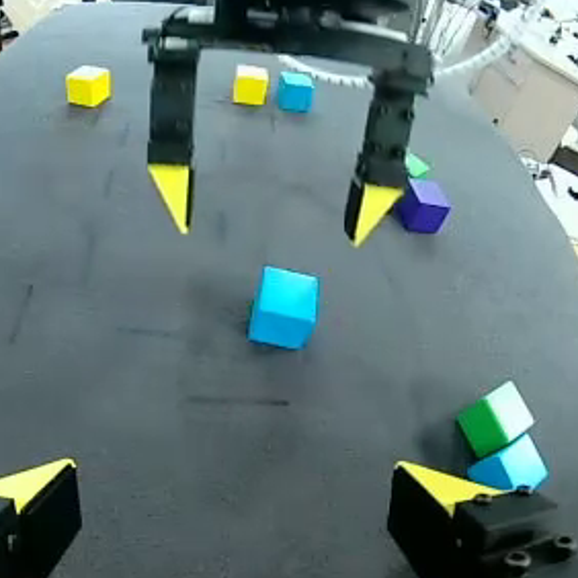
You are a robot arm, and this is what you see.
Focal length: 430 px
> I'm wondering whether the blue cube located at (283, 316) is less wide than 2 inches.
yes
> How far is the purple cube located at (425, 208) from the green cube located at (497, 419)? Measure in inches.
The distance separating the purple cube located at (425, 208) and the green cube located at (497, 419) is roughly 6.6 inches.
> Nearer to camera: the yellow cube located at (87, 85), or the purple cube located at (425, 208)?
Weighing the yellow cube located at (87, 85) against the purple cube located at (425, 208) for camera distance, the nearer is the purple cube.
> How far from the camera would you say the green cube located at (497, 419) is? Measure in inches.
From where the picture was taken, the green cube located at (497, 419) is about 7.9 inches away.
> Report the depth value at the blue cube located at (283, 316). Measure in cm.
The range from the camera to the blue cube located at (283, 316) is 21.8 centimeters.
